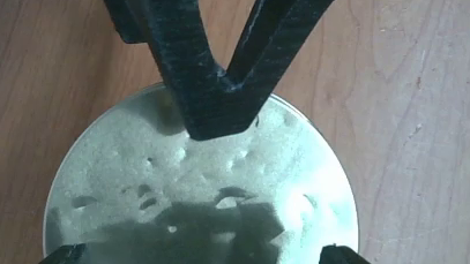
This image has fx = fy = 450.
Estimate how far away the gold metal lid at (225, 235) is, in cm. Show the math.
Real size ≈ 8.0 cm
Opposite edges: (44, 235), (357, 235)
Size in the image = 357 - 44 = 313 px
Depth = focal length * real size / size in the image = 450 * 8.0 / 313 = 11.5 cm
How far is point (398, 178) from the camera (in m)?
0.189
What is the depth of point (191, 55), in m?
0.086
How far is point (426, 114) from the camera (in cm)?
19.2
